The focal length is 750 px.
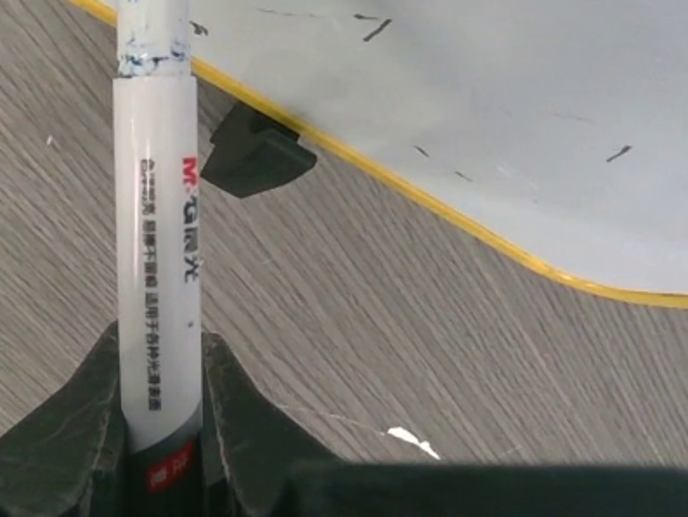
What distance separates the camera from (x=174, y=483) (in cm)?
9.1

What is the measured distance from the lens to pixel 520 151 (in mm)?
143

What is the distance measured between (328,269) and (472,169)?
7.9cm

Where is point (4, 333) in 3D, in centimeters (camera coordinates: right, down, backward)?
(-10.4, 2.3, -21.6)

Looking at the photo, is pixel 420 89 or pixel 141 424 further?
pixel 420 89

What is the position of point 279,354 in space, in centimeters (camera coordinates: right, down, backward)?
(-2.1, 3.1, -24.3)

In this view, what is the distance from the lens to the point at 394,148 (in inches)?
6.39

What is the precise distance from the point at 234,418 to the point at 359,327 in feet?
0.490

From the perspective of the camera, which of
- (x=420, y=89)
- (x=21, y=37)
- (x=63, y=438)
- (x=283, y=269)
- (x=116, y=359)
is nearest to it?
(x=63, y=438)

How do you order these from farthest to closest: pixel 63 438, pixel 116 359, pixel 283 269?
pixel 283 269
pixel 116 359
pixel 63 438

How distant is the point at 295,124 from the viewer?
169 mm

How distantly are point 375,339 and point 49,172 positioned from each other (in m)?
0.115

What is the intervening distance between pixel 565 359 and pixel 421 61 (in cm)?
17.0

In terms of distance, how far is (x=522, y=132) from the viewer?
5.37 inches

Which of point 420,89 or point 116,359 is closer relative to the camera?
point 116,359

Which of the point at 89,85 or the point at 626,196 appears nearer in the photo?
the point at 626,196

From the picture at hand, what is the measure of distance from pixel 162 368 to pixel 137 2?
0.043 metres

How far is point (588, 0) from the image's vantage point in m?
0.097

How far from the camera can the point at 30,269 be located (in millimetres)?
205

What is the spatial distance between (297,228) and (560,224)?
0.075 m

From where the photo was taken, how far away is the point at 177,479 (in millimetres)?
91

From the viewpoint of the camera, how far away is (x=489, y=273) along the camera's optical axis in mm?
241

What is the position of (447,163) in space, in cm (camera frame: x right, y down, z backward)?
(2.0, -1.9, -16.1)
